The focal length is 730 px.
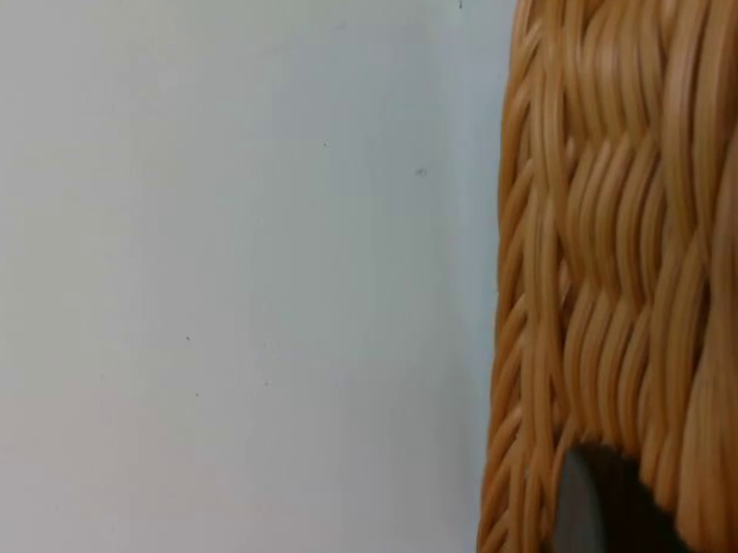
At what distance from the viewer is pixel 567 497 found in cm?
11.1

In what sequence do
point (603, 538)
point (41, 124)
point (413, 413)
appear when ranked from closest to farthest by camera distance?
point (603, 538) → point (41, 124) → point (413, 413)

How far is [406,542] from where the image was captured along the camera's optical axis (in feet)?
1.07

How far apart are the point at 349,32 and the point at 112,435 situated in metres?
0.18

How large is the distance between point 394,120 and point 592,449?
0.716 feet

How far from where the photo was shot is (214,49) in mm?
267

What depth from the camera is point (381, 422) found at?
31.4 cm

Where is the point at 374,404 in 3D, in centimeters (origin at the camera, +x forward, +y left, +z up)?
(31.2, -0.2, -5.5)

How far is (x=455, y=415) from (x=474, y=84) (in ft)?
0.49

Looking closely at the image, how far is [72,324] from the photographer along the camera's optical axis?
0.25m

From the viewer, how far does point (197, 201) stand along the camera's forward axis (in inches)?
10.50

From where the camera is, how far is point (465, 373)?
33.7cm

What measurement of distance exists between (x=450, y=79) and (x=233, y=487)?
0.636ft

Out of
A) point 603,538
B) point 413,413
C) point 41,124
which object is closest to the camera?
point 603,538

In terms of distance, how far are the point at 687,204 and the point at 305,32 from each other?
217 mm

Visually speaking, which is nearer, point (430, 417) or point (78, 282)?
point (78, 282)

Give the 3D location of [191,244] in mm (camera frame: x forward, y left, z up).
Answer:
(266, 64, 12)

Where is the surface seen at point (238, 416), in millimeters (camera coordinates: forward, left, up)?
(280, 50, -53)

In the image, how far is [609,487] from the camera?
0.10 m

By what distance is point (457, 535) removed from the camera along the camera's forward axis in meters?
0.34

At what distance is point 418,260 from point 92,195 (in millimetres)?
136

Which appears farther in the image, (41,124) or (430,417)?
(430,417)

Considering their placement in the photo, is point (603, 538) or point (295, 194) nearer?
point (603, 538)
